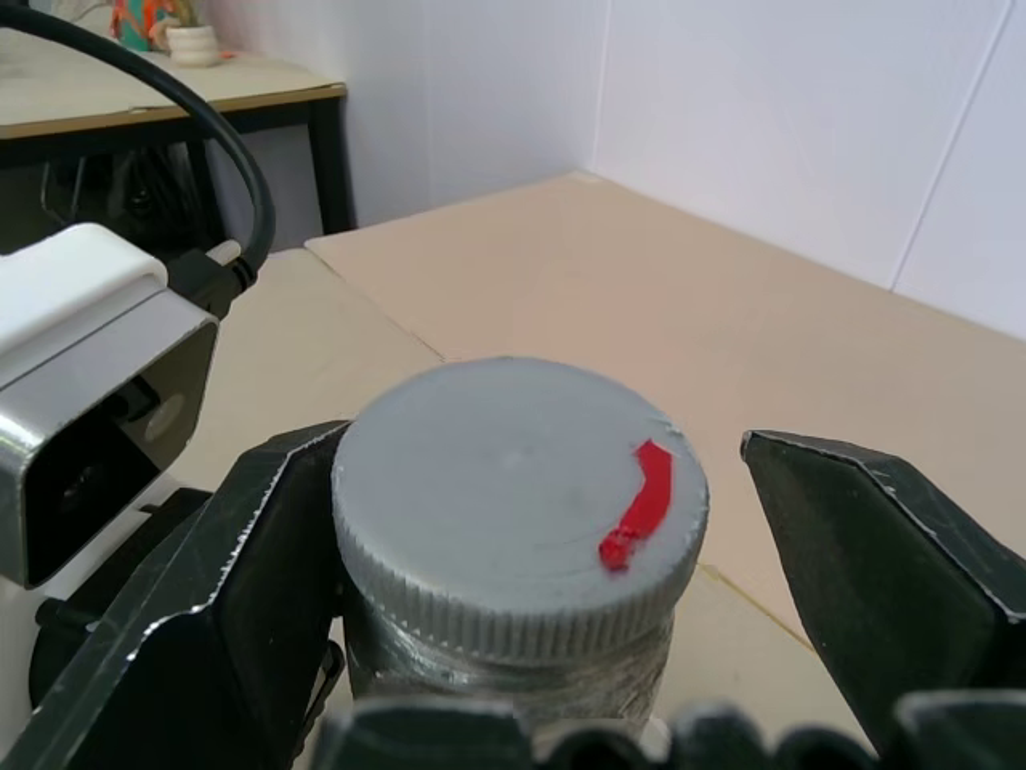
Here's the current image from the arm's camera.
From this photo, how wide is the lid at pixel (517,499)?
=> 44 millimetres, roughly.
